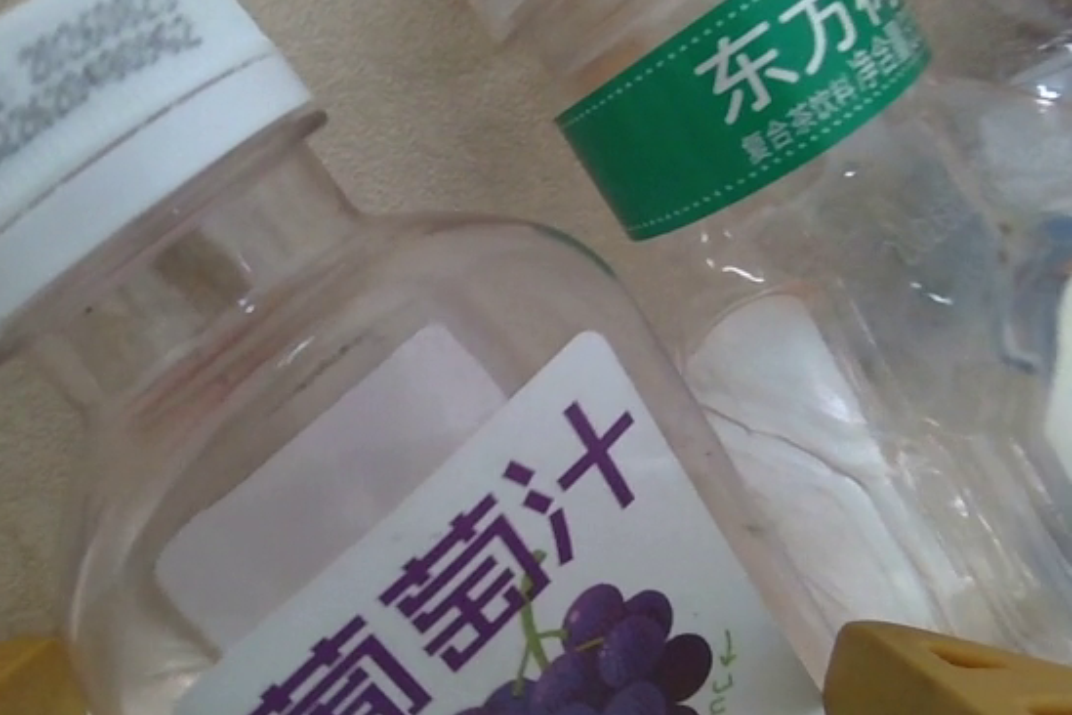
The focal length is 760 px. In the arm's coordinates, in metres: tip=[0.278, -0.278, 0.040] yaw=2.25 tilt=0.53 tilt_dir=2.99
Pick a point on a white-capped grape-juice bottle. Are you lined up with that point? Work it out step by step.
White-capped grape-juice bottle: pixel (409, 506)
Where the gripper would land: (445, 663)
Offset right in the image ~ -0.013 m
Offset up in the image ~ 0.026 m
Image right, in the arm's axes = (cos(yaw), sin(yaw)) = (cos(2.25), sin(2.25)) = (-0.628, 0.778)
Image up, in the arm's axes = (-sin(yaw), cos(yaw)) = (-0.778, -0.628)
Move = offset right * image right + offset up * image up = -0.013 * (-0.628, 0.778) + 0.026 * (-0.778, -0.628) = (-0.012, -0.026) m
Target = tip + move = (0.278, -0.278) + (-0.012, -0.026) = (0.266, -0.304) m
Length of the move = sqrt((-0.012)**2 + (-0.026)**2) = 0.029 m
Lined up (within 0.02 m)? 0.029 >= 0.02, so no
